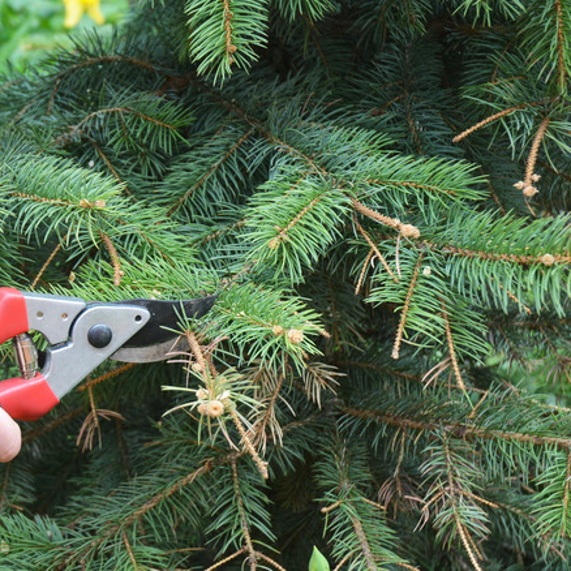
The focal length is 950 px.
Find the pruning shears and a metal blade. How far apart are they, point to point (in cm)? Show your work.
Pruning shears: pixel (65, 340), depth ≈ 44.4 cm
Metal blade: pixel (166, 320), depth ≈ 43.9 cm
Gap in the image plane ≈ 4.8 cm
Depth gap = 44.4 − 43.9 = 0.5 cm
Total distance = √(gap in the image plane² + depth gap²) = √(4.8² + 0.5²) = 4.8 cm
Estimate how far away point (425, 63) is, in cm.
52.1
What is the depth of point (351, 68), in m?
0.549
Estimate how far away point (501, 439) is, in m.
0.461
